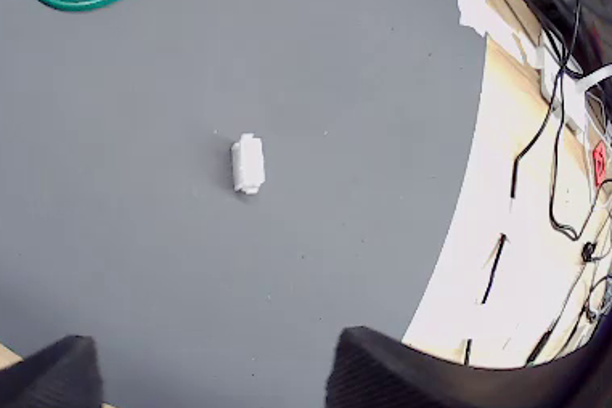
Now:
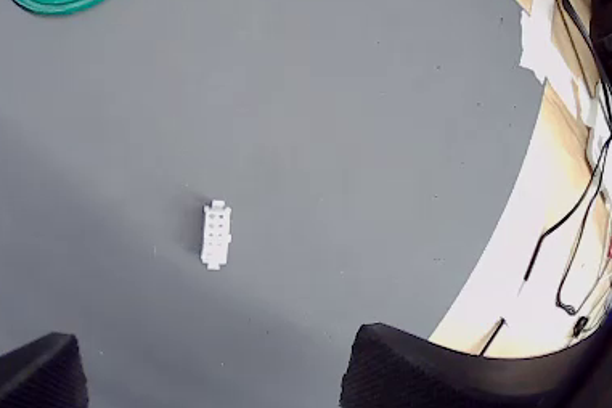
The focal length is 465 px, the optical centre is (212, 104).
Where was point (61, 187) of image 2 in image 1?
[102, 149]
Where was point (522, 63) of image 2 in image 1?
[462, 22]
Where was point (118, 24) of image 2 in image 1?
[138, 14]
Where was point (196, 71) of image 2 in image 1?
[207, 44]
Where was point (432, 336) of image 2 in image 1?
[444, 251]
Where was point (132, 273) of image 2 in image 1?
[175, 219]
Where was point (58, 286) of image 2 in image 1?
[104, 246]
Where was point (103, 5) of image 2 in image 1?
[123, 0]
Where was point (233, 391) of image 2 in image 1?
[282, 327]
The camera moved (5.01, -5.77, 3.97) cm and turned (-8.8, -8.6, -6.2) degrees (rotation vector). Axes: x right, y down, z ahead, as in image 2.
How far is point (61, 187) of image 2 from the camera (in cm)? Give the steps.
Match in image 1: (102, 149)
Lens distortion: too large to triangulate
Depth by eye ≈ 20.7 cm
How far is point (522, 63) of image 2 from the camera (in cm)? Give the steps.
Match in image 1: (462, 22)
Lens distortion: too large to triangulate
Depth by eye ≈ 21.7 cm
